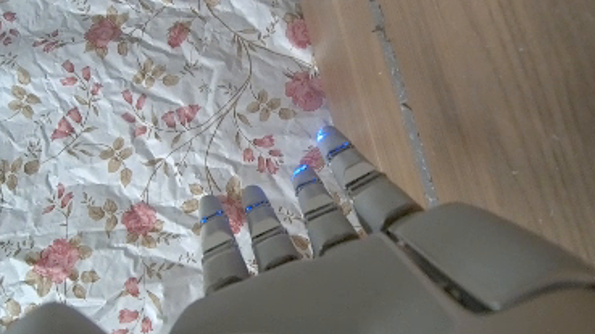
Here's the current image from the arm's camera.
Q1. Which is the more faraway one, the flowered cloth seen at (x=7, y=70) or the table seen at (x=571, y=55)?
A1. the flowered cloth

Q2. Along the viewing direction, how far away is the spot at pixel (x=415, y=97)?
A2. 26.0 centimetres

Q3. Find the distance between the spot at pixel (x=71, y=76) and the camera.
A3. 52.3 centimetres

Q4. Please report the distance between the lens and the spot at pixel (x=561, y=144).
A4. 14.6 centimetres

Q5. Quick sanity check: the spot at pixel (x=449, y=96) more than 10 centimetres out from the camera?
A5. yes

